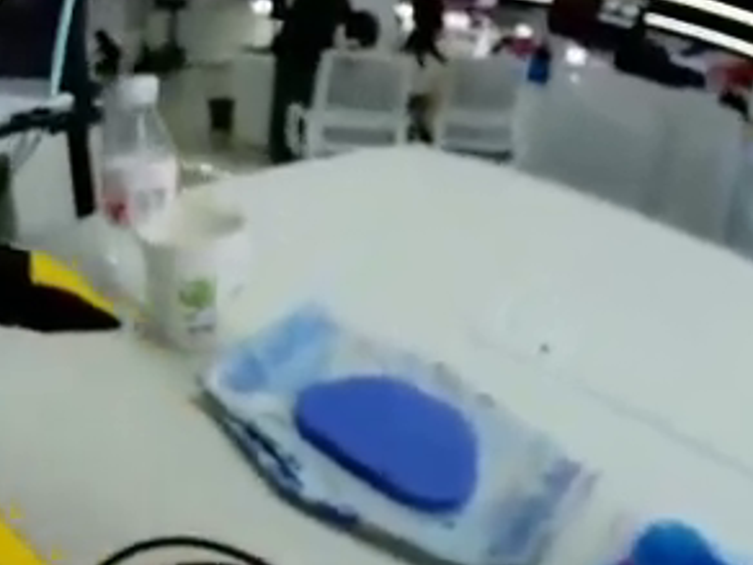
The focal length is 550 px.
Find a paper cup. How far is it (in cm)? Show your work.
Pixel: (186, 295)
Edge pixels: (148, 278), (248, 264)
Size in the image = √((248 - 148)² + (278 - 264)²) = 101 px
True size ≈ 6.7 cm
Depth = focal length · true size / size in the image = 550 · 6.7 / 101 = 36.5 cm
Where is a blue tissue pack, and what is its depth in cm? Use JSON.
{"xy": [674, 561], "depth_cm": 19.5}
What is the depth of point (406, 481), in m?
0.266
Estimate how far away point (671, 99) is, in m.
0.886
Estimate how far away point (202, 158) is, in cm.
367.5
